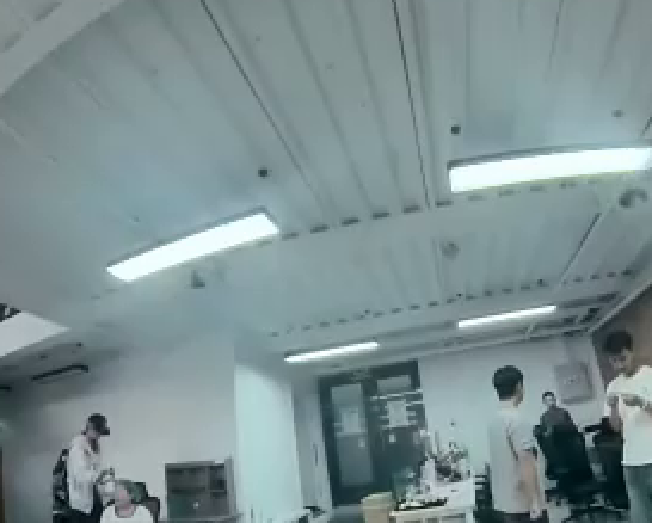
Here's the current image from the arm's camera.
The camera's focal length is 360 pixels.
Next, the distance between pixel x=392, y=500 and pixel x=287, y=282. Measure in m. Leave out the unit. 2.24
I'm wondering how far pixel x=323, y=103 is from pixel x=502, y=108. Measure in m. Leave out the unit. 0.98
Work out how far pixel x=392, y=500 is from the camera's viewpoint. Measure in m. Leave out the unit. 2.25
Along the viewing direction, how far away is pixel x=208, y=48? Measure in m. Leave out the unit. 1.65
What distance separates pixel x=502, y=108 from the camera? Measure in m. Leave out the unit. 1.89
